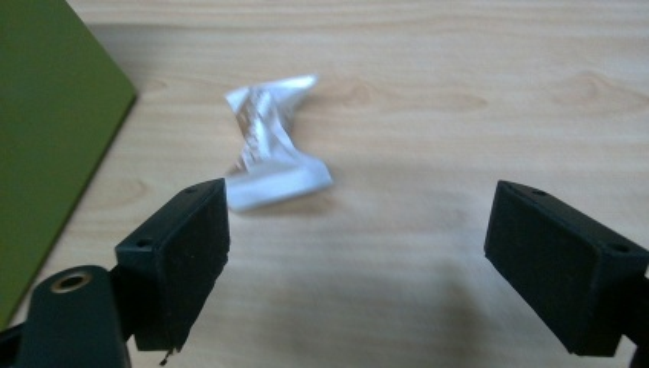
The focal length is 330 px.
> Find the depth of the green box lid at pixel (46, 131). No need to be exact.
About 13 centimeters from the camera.
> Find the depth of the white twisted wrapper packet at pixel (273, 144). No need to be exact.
About 15 centimeters from the camera.
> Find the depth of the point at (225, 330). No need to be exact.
About 11 centimeters from the camera.
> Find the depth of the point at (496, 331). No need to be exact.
About 11 centimeters from the camera.
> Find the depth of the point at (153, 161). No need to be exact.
About 15 centimeters from the camera.
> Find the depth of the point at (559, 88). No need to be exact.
About 15 centimeters from the camera.
